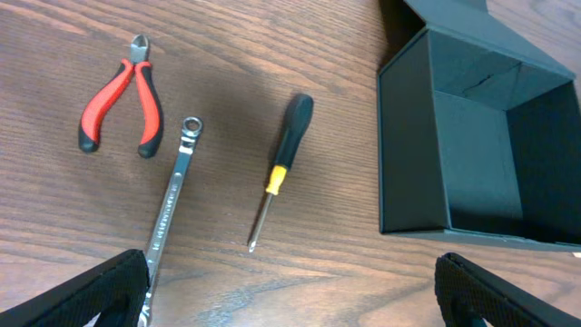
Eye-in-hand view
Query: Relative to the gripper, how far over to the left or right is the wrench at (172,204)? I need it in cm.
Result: 9.1 centimetres left.
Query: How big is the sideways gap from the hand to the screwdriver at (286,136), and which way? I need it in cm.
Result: My estimate is 0.5 centimetres left.
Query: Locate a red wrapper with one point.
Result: I can't tell, because I don't see any red wrapper.
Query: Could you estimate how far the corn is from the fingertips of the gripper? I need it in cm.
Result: The camera can't see the corn from here.
